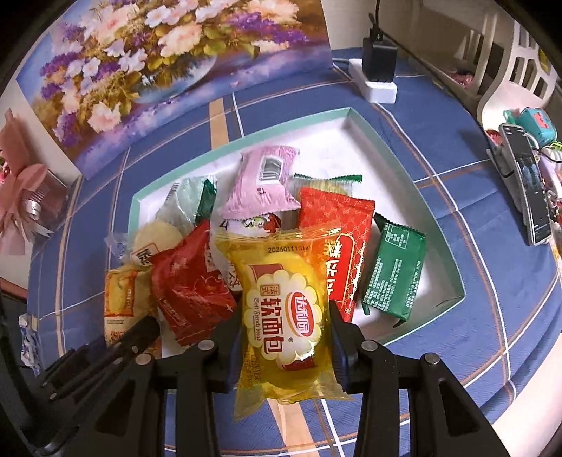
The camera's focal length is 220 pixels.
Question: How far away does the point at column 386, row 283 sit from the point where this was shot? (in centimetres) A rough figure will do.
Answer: Roughly 14 centimetres.

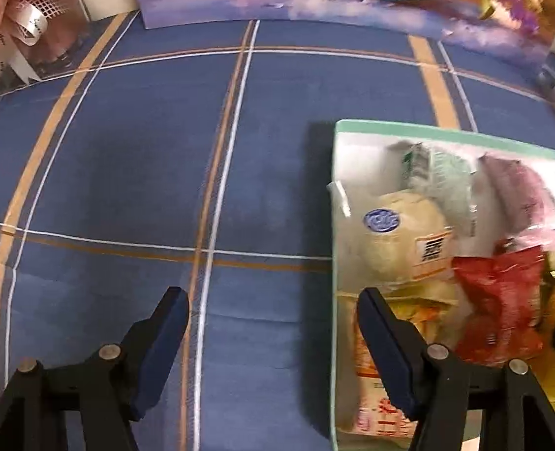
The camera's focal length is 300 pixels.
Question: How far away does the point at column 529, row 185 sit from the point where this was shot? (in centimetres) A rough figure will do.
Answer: Roughly 17 centimetres.

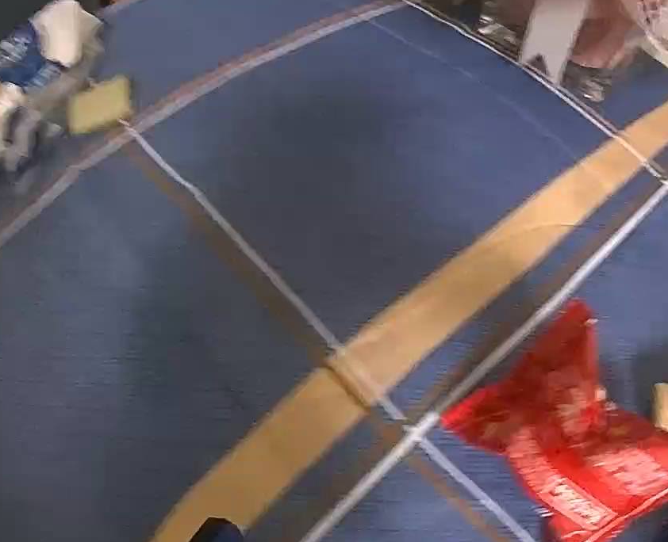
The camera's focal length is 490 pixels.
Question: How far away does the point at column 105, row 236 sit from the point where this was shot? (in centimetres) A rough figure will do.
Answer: Roughly 23 centimetres.

